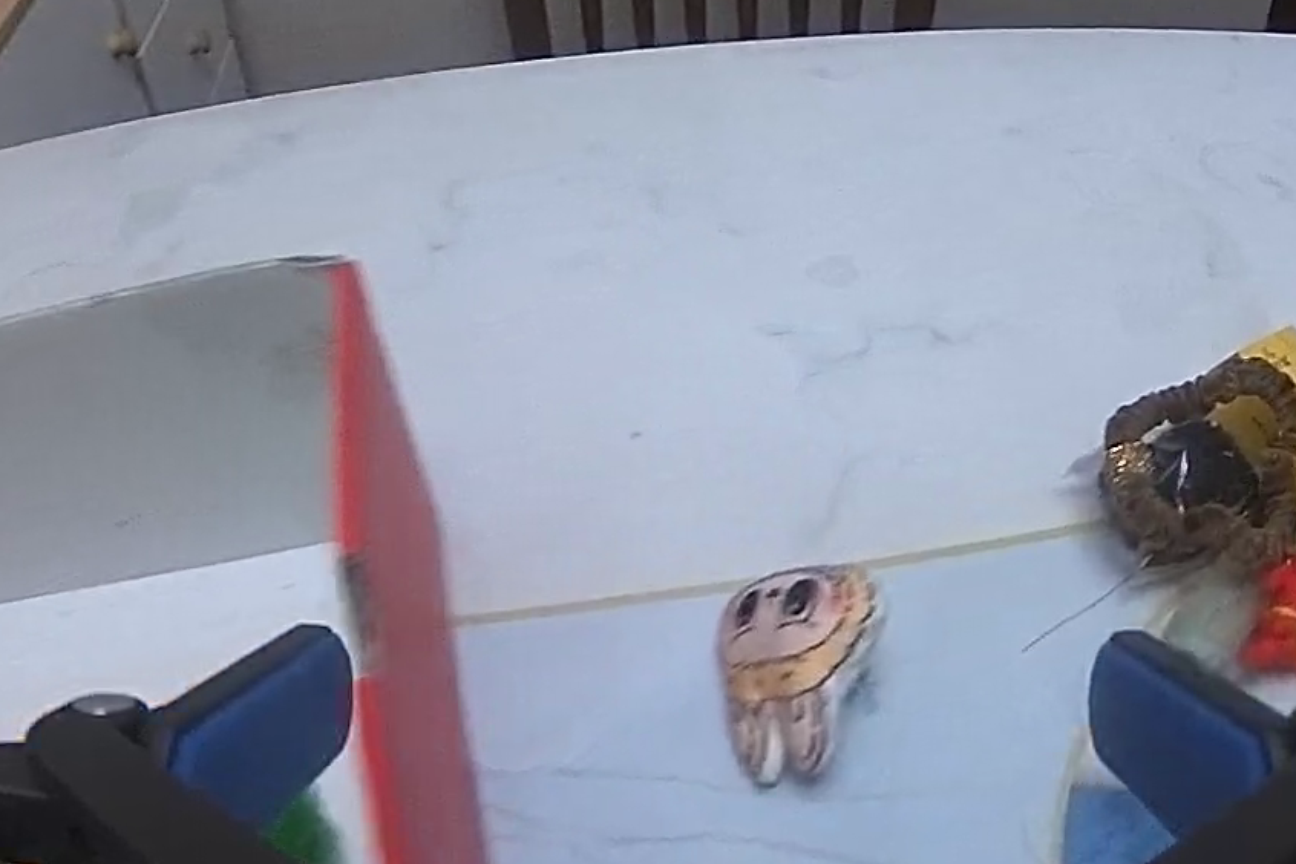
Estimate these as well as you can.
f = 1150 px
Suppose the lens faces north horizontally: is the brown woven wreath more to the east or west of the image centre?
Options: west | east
east
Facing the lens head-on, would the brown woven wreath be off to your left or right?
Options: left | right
left
